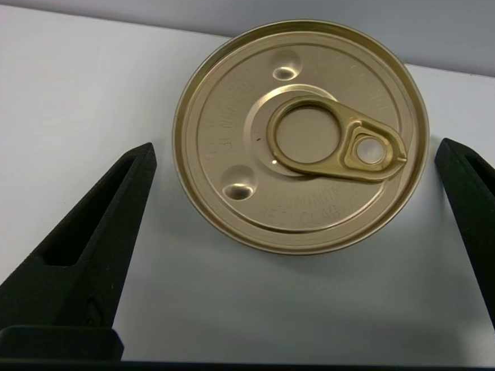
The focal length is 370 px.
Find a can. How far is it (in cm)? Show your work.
Pixel: (300, 166)
Edge pixels: (173, 137), (428, 137)
Size in pixels = 428 - 173 = 255 px
Actual size ≈ 7.6 cm
Distance from the camera = focal length * actual size / size in pixels = 370 * 7.6 / 255 = 11.0 cm
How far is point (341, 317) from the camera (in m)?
0.124
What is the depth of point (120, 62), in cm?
16.4
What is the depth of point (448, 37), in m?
0.132
